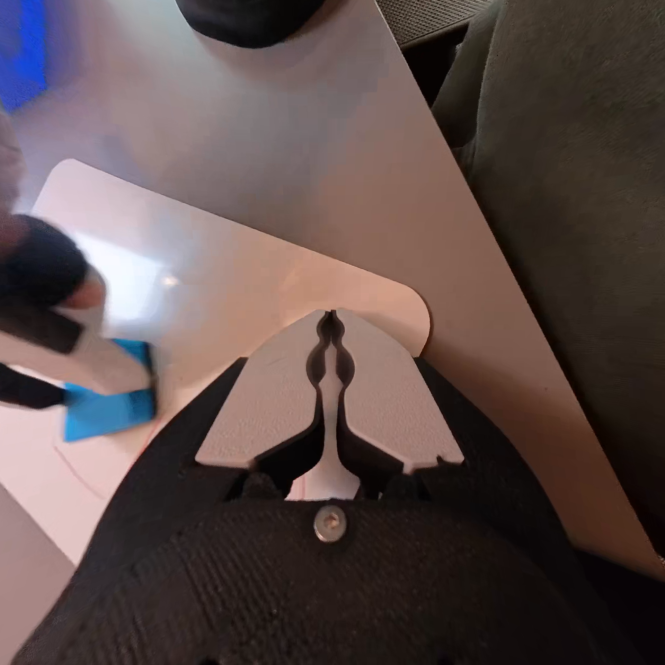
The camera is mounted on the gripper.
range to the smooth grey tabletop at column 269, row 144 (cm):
18
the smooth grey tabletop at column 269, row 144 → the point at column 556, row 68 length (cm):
15
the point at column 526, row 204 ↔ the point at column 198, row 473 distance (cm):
16
